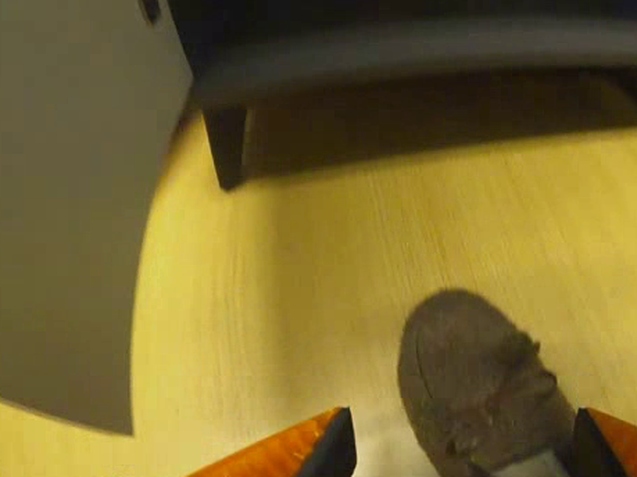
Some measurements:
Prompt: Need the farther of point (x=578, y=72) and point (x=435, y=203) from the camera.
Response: point (x=578, y=72)

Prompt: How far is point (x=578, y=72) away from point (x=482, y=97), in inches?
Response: 5.3

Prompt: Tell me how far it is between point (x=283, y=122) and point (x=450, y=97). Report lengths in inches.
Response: 6.5

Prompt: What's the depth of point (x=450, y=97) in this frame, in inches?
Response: 15.8

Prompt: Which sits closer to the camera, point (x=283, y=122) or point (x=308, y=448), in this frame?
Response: point (x=308, y=448)

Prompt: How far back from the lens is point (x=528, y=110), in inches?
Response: 14.7

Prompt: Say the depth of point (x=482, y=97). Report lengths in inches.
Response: 15.5

